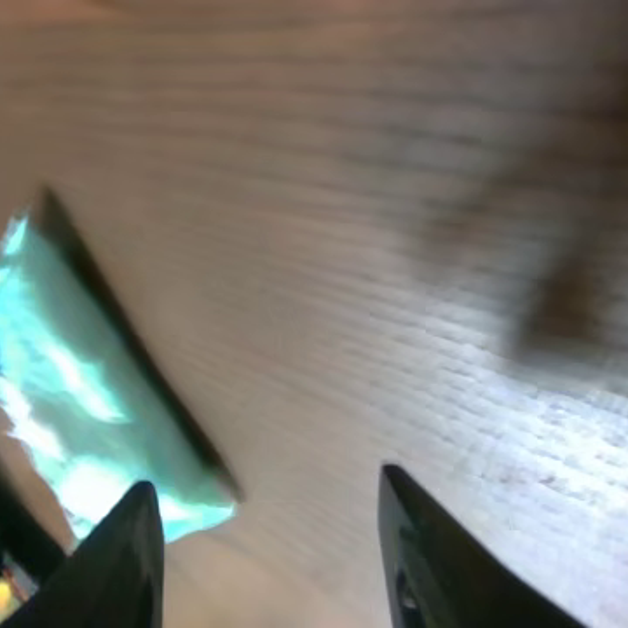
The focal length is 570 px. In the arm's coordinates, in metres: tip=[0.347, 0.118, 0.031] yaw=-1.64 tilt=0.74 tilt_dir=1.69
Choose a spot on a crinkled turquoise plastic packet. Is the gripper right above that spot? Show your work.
Crinkled turquoise plastic packet: pixel (54, 365)
Where the gripper would land: (387, 394)
Offset right in the picture ≈ -0.111 m
Offset up in the picture ≈ -0.037 m, after correcting for the viewing angle (in raw pixels, the point is above the landing spot)
Picture right, in the arm's axes = (cos(yaw), sin(yaw)) = (cos(-1.64), sin(-1.64)) = (-0.069, -0.998)
Picture up, in the arm's axes = (-sin(yaw), cos(yaw)) = (0.998, -0.069)
Move = offset right * picture right + offset up * picture up = -0.111 * (-0.069, -0.998) + (-0.037) * (0.998, -0.069) = (-0.029, 0.113) m
New position = tip + move = (0.347, 0.118) + (-0.029, 0.113) = (0.318, 0.231) m
Distance to move = sqrt((-0.029)^2 + 0.113^2) = 0.117 m
Lined up (within 0.02 m)? 0.117 >= 0.02, so no
